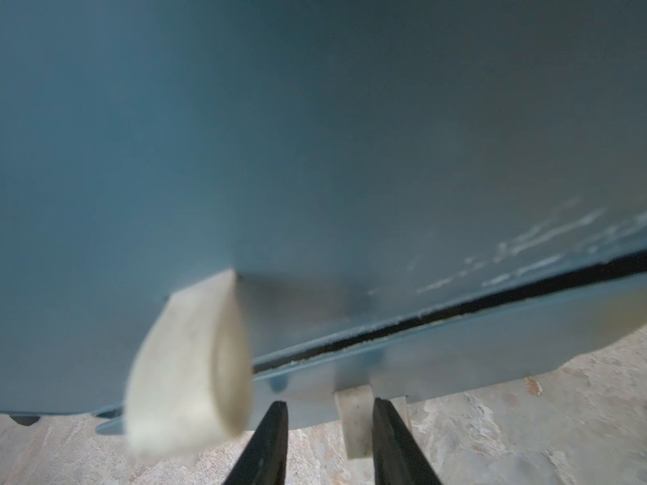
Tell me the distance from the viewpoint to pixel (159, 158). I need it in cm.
Approximately 3.5 cm.

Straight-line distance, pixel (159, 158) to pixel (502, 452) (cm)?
roughly 21.4 cm

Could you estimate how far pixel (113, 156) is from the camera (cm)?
The camera is 3.4 cm from pixel (113, 156).

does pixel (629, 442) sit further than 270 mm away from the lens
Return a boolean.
False

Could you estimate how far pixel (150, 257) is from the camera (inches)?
Close to 1.7 in.

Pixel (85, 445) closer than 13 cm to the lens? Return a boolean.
False

